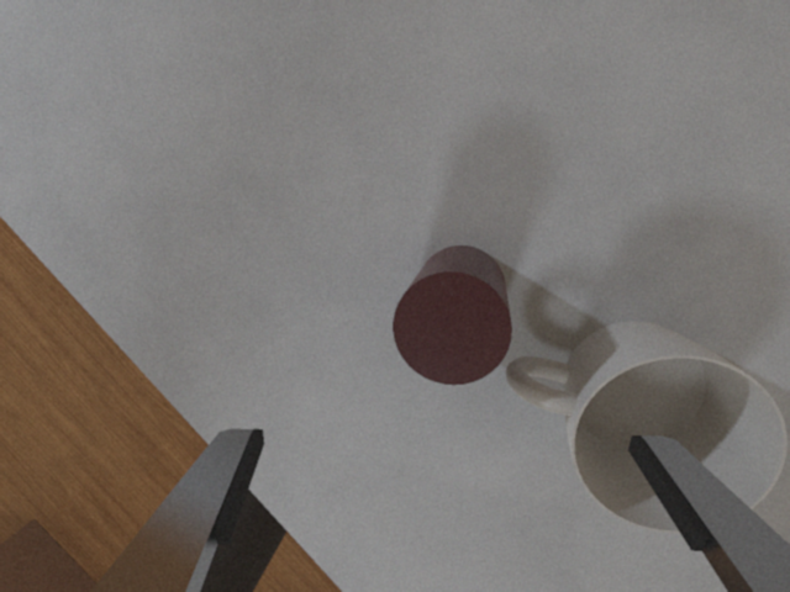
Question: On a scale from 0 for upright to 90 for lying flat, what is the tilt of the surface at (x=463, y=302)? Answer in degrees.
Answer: 90

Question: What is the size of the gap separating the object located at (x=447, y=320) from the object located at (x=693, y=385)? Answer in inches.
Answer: 0.6

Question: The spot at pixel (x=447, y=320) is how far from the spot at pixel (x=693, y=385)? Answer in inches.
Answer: 5.7

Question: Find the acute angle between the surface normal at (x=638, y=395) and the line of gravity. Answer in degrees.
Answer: 0

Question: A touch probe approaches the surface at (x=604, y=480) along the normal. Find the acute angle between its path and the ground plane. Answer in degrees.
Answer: 4

